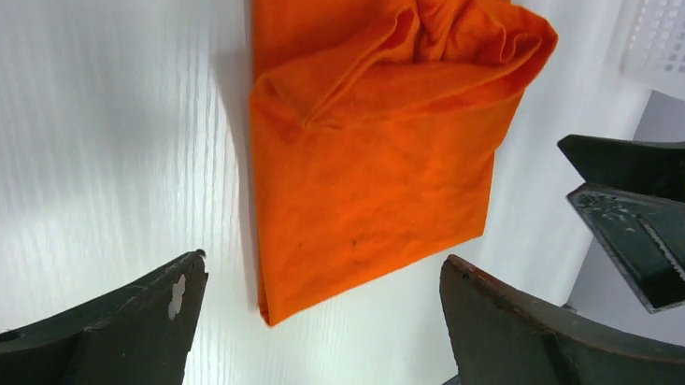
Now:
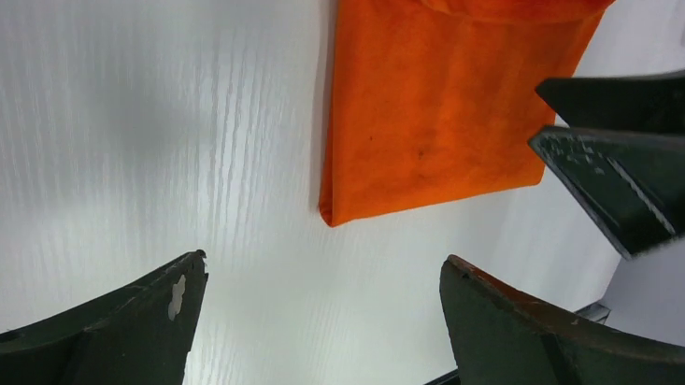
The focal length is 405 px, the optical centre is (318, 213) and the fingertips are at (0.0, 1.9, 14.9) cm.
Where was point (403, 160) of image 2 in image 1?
[336, 253]
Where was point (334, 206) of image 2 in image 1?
[270, 311]
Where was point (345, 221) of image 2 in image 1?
[283, 319]
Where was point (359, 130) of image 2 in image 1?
[286, 243]
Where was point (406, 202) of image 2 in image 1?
[344, 286]
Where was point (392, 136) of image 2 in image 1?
[322, 236]
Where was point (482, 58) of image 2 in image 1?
[408, 146]
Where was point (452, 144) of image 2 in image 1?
[386, 226]
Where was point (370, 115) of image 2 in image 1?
[296, 227]
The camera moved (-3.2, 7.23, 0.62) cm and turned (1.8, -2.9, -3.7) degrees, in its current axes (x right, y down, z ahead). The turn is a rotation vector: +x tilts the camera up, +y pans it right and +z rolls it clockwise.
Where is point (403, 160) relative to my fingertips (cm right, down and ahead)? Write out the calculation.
In image 1: (336, 253)
Lens distortion: small
Corrected for the turn = (336, 253) rotated by (-1.8, 2.9, 3.7) degrees = (354, 268)
Shift in y = 268 − 160 = 108 px
Pixels from centre = 268 − 213 = 55 px
Depth = (focal length × move down − pixels from centre × move ahead) / shift = (405 × 7.23 − 55 × 0.62) / 108 = (2928.15 − 34.1) / 108 = 2894.05 / 108 = 26.8 cm
Right of the camera = (x − centre x) × depth / focal length = (403 − 318) × 26.8 / 405 = 5.6 cm
Down from the camera = (y − centre y) × depth / focal length = (160 − 213) × 26.8 / 405 = -3.5 cm
Offset = (right, down, depth) − fingertips = (5.6, -3.5, 26.8) − (0.0, 1.9, 14.9) = (5.6, -5.4, 11.9) cm
Is that point where the fingertips would close? no
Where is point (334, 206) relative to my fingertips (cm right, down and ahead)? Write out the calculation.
In image 1: (270, 311)
Lens distortion: small
Corrected for the turn = (270, 311) rotated by (-1.8, 2.9, 3.7) degrees = (284, 321)
Shift in y = 321 − 206 = 115 px
Pixels from centre = 321 − 213 = 108 px
Depth = (focal length × move down − pixels from centre × move ahead) / shift = (405 × 7.23 − 108 × 0.62) / 115 = (2928.15 − 66.96) / 115 = 2861.19 / 115 = 24.9 cm
Right of the camera = (x − centre x) × depth / focal length = (334 − 318) × 24.9 / 405 = 1.0 cm
Down from the camera = (y − centre y) × depth / focal length = (206 − 213) × 24.9 / 405 = -0.4 cm
Offset = (right, down, depth) − fingertips = (1.0, -0.4, 24.9) − (0.0, 1.9, 14.9) = (1.0, -2.3, 10.0) cm
Is that point where the fingertips would close? no
